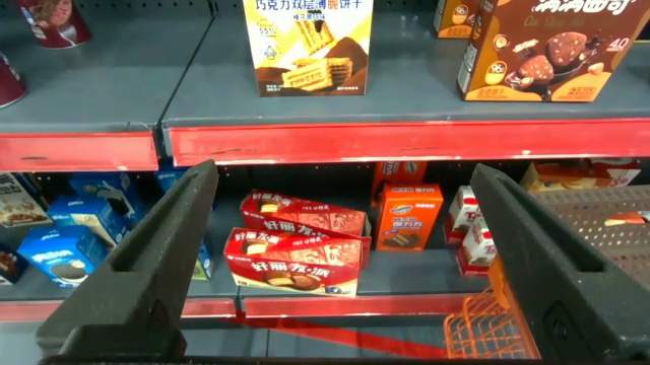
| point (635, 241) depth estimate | 419 millimetres |
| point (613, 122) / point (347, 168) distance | 525 millimetres |
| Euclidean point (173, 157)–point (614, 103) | 477 millimetres |
